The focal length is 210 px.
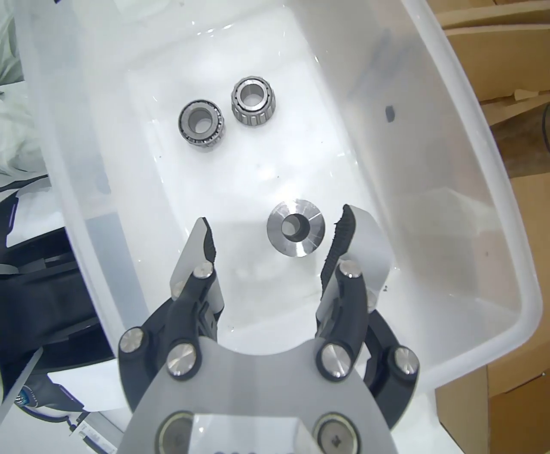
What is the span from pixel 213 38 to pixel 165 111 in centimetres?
8.1

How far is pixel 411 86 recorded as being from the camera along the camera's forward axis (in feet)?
0.336

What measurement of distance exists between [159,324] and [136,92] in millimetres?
207

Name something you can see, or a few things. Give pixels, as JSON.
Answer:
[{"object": "silver cone-shaped ring", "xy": [294, 228]}]

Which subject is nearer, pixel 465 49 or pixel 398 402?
pixel 398 402

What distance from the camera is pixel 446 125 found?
93 millimetres

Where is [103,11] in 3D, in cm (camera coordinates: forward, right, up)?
(13.2, -12.0, 15.0)

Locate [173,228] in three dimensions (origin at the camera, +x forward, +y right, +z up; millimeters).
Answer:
(184, -86, -10)

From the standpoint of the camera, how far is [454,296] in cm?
12.5

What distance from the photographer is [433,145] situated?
4.09 inches

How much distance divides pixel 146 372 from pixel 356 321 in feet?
0.226

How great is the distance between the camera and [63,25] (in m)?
0.122

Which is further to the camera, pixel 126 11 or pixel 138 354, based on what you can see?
pixel 126 11

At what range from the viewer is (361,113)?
0.152 meters

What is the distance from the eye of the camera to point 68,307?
0.436m

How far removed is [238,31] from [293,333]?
280mm

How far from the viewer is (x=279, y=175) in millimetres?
181

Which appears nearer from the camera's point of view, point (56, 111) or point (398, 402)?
point (398, 402)
